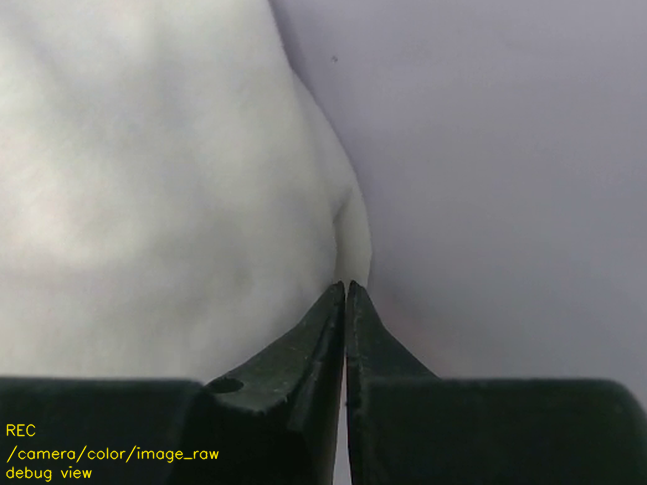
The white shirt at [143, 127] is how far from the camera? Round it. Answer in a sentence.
In camera coordinates, the white shirt at [143, 127] has a depth of 12 centimetres.
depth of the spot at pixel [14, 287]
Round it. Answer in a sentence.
From where the picture was taken, the spot at pixel [14, 287] is about 12 centimetres away.
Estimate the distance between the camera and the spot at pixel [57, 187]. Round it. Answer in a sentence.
The distance between the lens and the spot at pixel [57, 187] is 11 centimetres.
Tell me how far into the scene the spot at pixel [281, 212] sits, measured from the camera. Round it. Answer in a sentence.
The z-distance from the camera to the spot at pixel [281, 212] is 13 centimetres.
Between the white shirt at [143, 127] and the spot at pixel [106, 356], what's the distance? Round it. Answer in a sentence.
A string stretched from the white shirt at [143, 127] to the spot at pixel [106, 356] would measure 6 centimetres.
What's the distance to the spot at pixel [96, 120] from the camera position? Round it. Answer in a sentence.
The camera is separated from the spot at pixel [96, 120] by 11 centimetres.
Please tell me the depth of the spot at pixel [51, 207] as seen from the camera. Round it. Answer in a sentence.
Along the camera's viewing axis, the spot at pixel [51, 207] is 11 centimetres out.
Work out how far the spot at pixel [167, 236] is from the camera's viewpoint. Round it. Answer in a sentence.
The estimated depth of the spot at pixel [167, 236] from the camera is 12 centimetres.
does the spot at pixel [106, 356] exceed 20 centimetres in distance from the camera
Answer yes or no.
no
